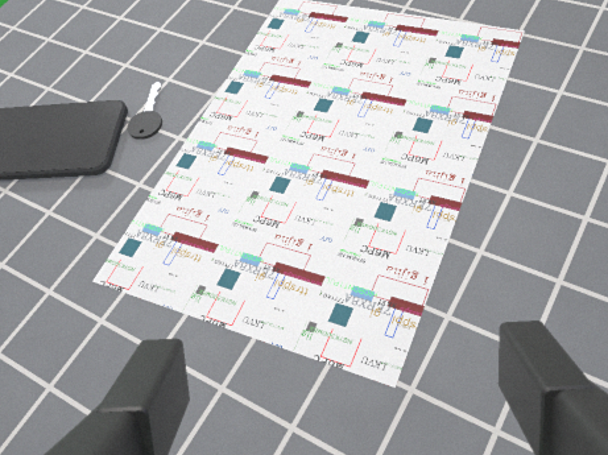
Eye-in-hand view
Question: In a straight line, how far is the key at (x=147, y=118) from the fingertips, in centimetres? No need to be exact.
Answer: Approximately 38 centimetres.

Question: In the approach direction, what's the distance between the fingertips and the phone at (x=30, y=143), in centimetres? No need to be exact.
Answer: 34 centimetres from the fingertips.

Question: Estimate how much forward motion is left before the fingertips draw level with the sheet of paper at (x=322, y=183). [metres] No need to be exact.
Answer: Roughly 0.28 metres ahead of the tips.

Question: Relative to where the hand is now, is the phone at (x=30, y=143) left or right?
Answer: From what I can see, left.

